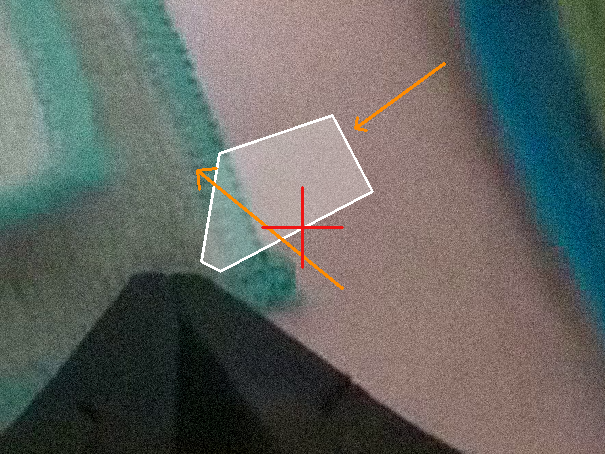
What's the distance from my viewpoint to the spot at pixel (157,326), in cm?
8.8
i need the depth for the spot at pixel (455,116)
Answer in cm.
12.6
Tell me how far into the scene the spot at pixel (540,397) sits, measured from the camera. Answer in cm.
12.5
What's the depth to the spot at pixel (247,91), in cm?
11.9
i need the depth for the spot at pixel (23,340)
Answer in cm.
11.0
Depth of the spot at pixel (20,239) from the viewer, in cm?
11.0
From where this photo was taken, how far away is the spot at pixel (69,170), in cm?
11.1
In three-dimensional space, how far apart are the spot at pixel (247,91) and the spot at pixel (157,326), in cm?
4.2
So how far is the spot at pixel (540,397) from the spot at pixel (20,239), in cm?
6.9
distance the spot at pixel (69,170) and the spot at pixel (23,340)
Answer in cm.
2.2
